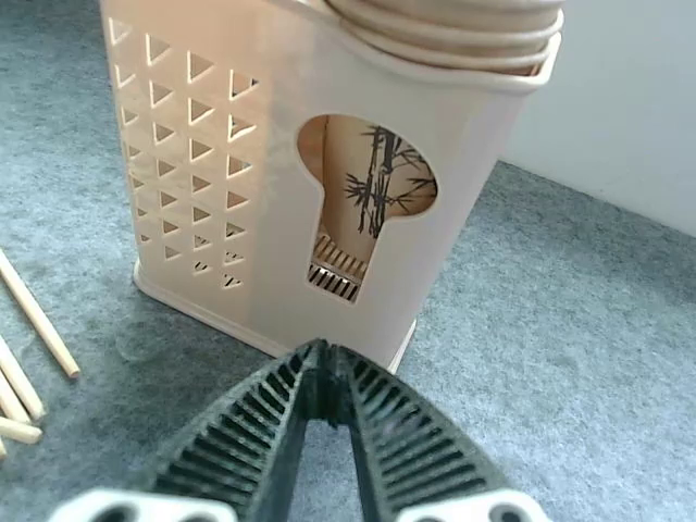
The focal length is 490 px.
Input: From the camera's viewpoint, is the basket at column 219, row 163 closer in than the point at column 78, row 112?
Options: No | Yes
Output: Yes
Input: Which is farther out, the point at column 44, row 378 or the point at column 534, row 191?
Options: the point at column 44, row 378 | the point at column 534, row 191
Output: the point at column 534, row 191
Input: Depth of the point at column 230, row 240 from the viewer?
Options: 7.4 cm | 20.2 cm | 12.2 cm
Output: 20.2 cm
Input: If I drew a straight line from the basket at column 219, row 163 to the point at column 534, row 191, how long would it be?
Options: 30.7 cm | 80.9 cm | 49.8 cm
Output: 30.7 cm
